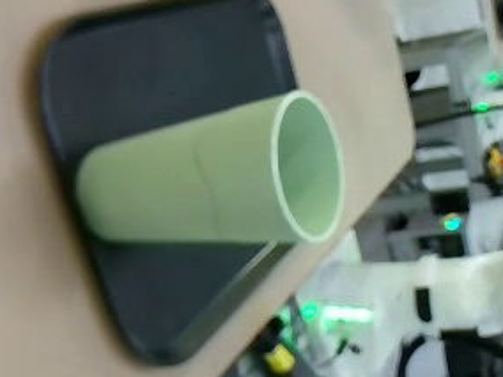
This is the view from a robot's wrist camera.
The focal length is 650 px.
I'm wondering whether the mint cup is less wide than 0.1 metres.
yep
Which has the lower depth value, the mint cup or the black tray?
the mint cup
